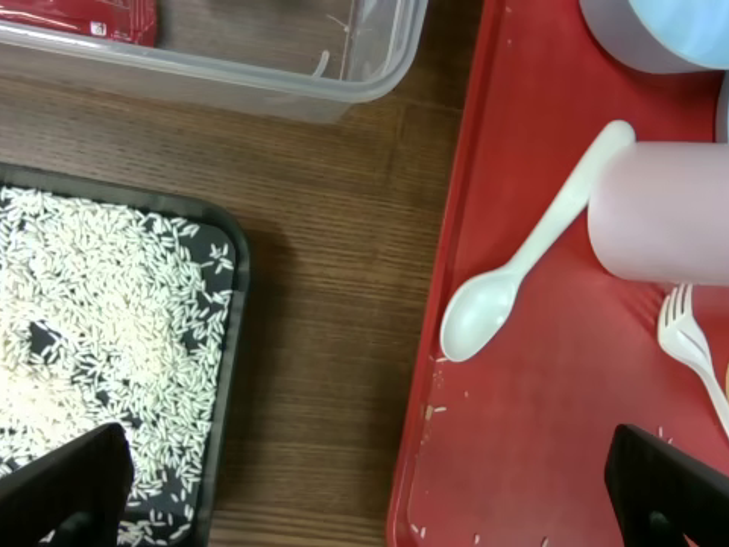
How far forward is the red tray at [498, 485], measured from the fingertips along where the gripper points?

12.9 centimetres

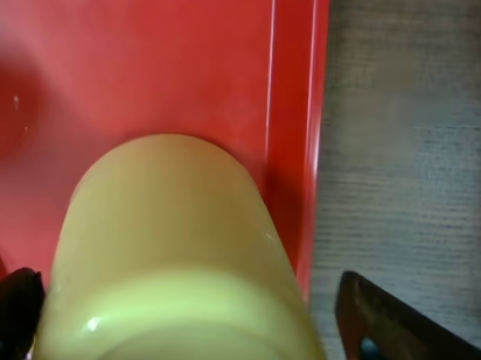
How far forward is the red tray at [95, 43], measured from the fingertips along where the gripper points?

7.6 centimetres

